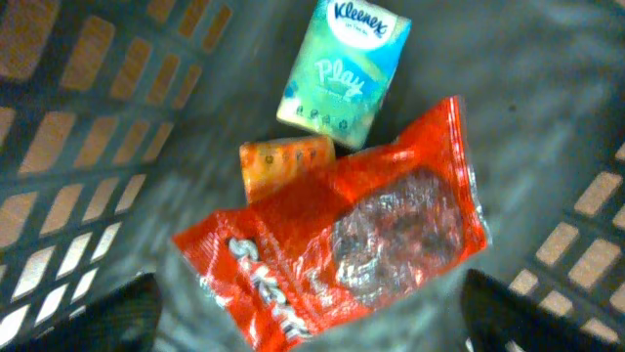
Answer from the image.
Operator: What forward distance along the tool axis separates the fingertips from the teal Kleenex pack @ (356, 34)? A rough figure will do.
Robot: 11 centimetres
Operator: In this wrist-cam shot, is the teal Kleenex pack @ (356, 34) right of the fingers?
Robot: yes
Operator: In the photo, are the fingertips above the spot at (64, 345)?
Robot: yes
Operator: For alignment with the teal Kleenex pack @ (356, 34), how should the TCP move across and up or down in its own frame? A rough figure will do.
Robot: 2 centimetres right, then 7 centimetres up
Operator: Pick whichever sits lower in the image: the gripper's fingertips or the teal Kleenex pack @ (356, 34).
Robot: the gripper's fingertips
